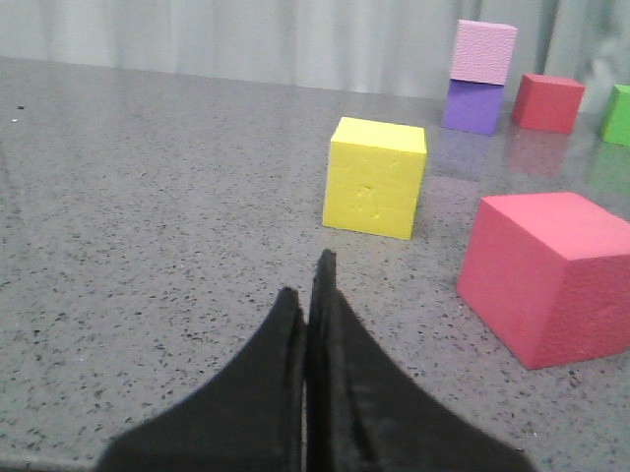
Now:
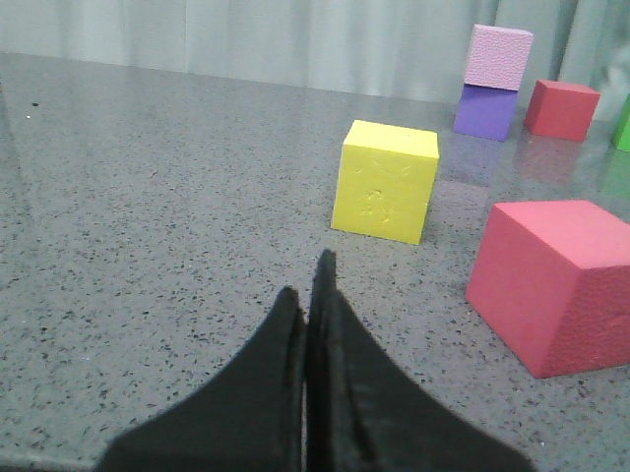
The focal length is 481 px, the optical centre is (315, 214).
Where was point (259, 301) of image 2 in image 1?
[251, 299]
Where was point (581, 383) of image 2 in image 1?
[572, 373]
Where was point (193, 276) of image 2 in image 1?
[185, 276]
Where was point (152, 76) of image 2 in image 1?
[138, 76]
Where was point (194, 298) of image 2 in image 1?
[187, 298]
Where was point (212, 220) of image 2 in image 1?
[203, 220]
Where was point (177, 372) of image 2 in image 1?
[171, 371]
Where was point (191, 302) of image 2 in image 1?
[184, 302]
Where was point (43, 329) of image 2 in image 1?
[36, 332]
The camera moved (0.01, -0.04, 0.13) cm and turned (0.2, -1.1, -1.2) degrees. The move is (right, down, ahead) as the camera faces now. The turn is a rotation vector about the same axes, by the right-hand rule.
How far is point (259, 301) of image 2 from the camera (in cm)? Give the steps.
Match in image 1: (251, 299)
Lens distortion: small
With the camera's turn undone = (251, 299) rotated by (-0.2, 1.1, 1.2) degrees = (259, 299)
Disparity in y = 299 - 301 = -2 px, too small to triangulate
Depth ≈ 24.9 cm
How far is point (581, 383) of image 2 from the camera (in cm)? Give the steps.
Match in image 1: (572, 373)
Lens distortion: small
With the camera's turn undone = (572, 373) rotated by (-0.2, 1.1, 1.2) degrees = (581, 382)
Disparity in y = 382 - 383 = -1 px, too small to triangulate
Depth ≈ 22.0 cm
